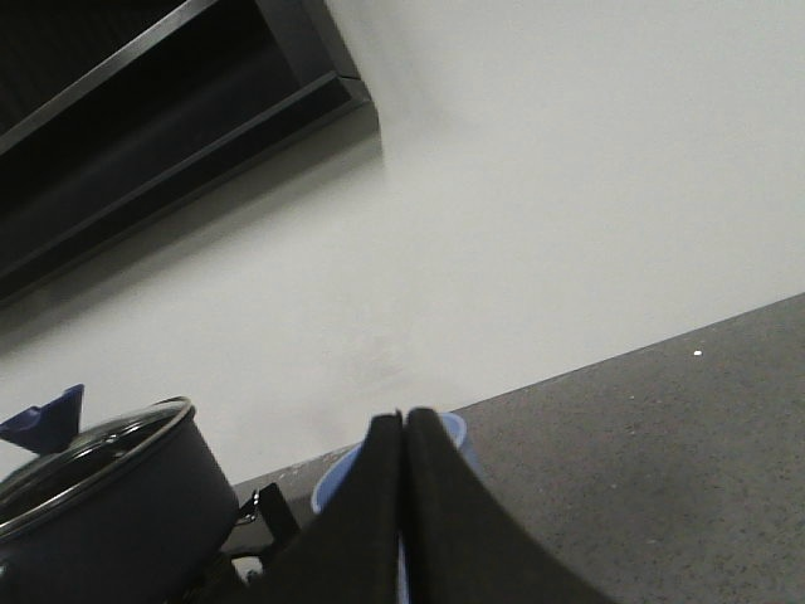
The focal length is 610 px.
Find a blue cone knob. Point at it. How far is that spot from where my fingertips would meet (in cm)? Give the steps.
Where the fingertips would meet: at (411, 456), depth ≈ 11.7 cm
Blue cone knob: at (45, 428), depth ≈ 40.5 cm
Ahead = object depth - fingertip depth = 40.5 - 11.7 = 28.8 cm
Right of the fingertips ≈ -23.6 cm
Down from the fingertips ≈ 5.9 cm
Total distance = √(ahead² + right² + down²) = √(28.8² + (-23.6)² + 5.9²) = 37.7 cm
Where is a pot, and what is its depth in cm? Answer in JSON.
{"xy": [116, 516], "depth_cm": 36.0}
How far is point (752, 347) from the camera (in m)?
0.456
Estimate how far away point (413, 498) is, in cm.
8.8
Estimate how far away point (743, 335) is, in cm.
48.1
